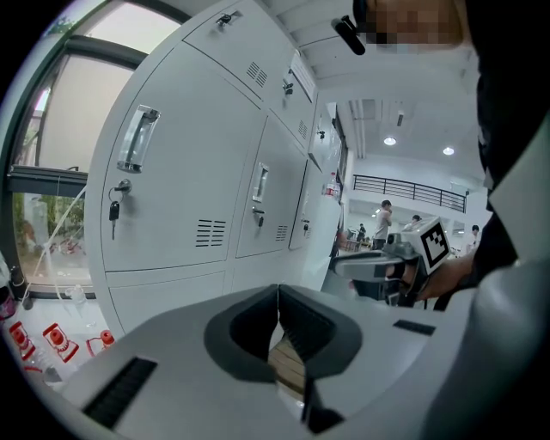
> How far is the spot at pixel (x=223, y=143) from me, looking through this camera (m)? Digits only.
0.246
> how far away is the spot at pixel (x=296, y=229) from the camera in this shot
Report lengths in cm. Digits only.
59.8
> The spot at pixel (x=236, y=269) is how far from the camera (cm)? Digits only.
35.1
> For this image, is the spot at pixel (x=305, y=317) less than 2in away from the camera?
No
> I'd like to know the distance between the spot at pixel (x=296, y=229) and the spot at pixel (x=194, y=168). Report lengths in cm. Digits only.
48.2
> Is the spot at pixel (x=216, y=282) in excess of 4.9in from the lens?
Yes
